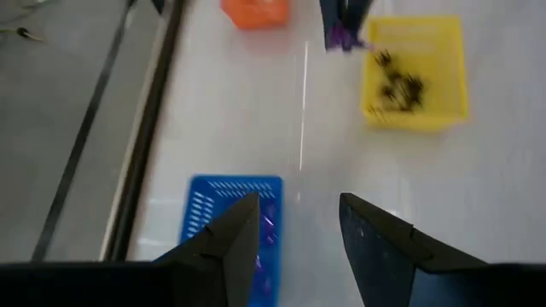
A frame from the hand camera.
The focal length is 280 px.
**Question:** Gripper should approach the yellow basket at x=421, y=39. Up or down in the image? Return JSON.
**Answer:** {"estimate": "up"}

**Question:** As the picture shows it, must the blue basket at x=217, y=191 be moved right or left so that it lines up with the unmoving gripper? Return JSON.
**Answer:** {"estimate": "right"}

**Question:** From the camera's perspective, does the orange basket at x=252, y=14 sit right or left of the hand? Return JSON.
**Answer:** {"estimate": "left"}

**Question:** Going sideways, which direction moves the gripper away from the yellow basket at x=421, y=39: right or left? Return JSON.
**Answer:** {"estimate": "left"}

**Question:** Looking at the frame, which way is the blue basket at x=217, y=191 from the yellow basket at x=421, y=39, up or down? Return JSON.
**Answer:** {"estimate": "down"}

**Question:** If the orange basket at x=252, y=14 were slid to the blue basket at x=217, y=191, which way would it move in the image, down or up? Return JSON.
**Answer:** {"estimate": "down"}

